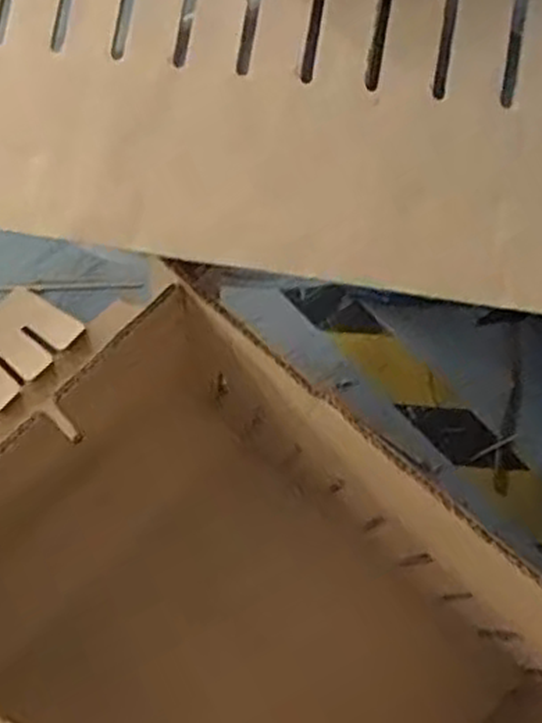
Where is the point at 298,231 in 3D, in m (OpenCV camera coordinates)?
(0.011, -0.057, 0.354)

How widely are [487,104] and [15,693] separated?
0.415 metres

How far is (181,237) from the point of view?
1.170ft

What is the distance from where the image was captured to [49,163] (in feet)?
1.181

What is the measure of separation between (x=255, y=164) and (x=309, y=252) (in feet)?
0.153

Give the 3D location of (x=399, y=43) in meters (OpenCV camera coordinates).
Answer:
(0.057, -0.143, 0.368)

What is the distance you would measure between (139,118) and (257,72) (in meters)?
0.057

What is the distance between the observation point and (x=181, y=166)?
0.358 metres

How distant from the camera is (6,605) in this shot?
49.6cm

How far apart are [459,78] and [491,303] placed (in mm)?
101

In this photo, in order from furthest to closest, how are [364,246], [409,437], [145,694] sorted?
[409,437], [145,694], [364,246]

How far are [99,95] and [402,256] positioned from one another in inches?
6.15

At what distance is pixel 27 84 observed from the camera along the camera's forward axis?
36.8 centimetres

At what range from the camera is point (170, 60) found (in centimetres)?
36.7

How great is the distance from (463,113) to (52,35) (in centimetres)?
19.3

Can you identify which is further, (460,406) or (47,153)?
(460,406)

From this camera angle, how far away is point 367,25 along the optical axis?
1.209 feet

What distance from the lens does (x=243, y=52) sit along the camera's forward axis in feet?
1.205

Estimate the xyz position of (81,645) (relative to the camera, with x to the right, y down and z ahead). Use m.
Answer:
(-0.121, 0.179, 0.510)

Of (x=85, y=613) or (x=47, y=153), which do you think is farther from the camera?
(x=85, y=613)

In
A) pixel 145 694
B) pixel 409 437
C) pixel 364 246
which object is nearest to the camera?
pixel 364 246

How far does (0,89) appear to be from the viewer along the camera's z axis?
1.205ft
